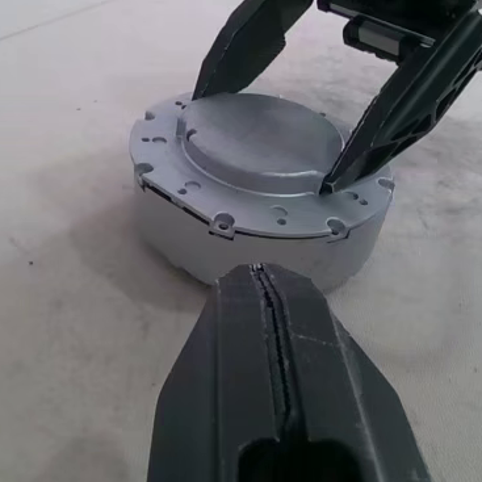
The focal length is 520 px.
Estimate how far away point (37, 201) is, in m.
0.204
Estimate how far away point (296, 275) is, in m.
0.085
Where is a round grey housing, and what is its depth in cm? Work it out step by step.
Position in the image: (230, 167)
Edge pixels: (135, 183), (391, 197)
Apparent size = √((391 - 135)² + (197 - 183)²) = 256 px
Real size ≈ 8.5 cm
Depth = focal length · real size / apparent size = 520 · 8.5 / 256 = 17.3 cm
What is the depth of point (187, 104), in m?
0.203
